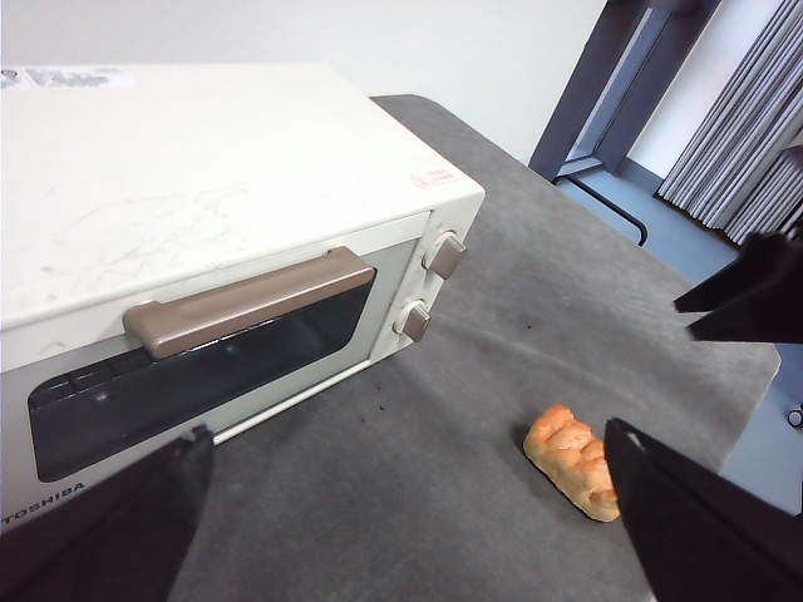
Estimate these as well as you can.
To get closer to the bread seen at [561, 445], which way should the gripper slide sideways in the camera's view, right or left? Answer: right
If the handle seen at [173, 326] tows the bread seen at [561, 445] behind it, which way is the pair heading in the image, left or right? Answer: left
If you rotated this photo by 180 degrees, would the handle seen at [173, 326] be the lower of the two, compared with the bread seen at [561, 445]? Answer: yes
